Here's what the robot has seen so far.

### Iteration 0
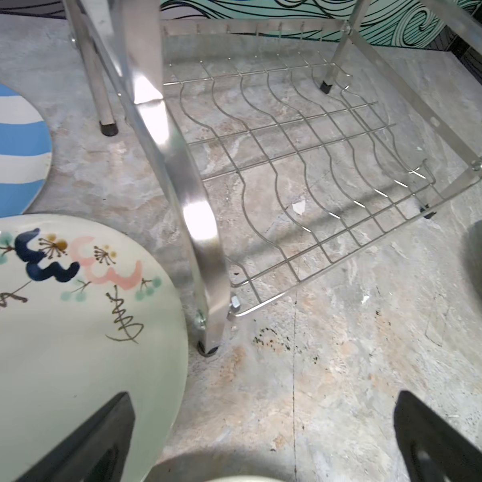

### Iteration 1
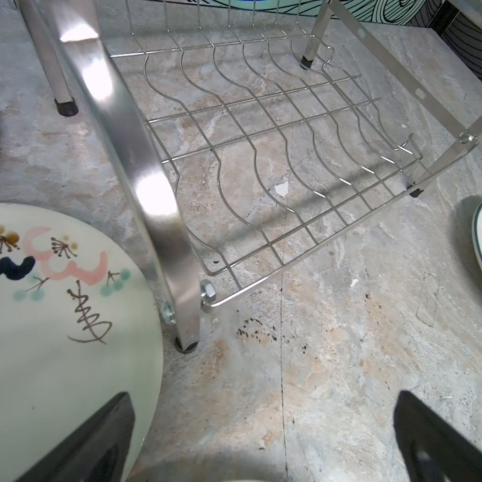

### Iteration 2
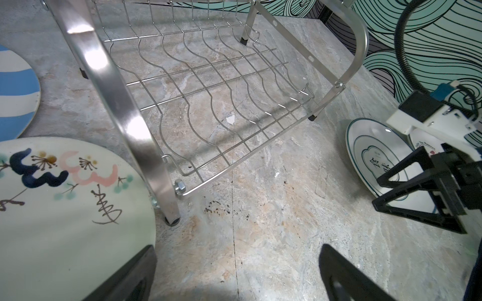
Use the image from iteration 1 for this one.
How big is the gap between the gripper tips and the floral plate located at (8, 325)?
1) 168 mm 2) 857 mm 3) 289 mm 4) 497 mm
1) 168 mm
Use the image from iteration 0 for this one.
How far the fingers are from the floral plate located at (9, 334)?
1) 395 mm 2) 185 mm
2) 185 mm
